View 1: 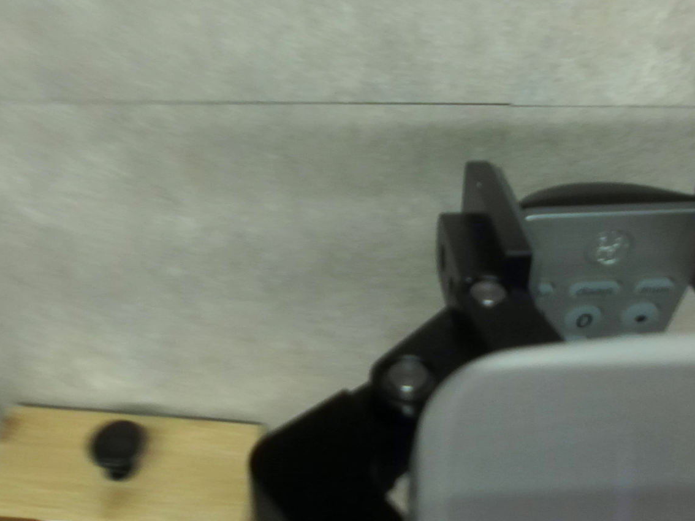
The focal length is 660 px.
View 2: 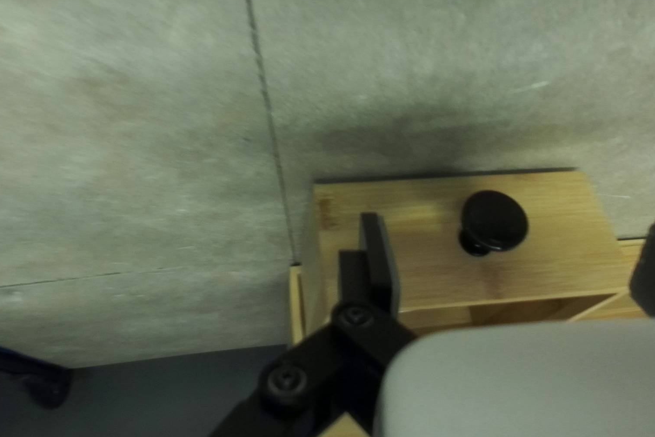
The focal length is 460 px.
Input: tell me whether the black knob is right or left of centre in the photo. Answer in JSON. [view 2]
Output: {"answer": "right"}
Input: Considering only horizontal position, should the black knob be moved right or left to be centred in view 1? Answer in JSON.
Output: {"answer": "right"}
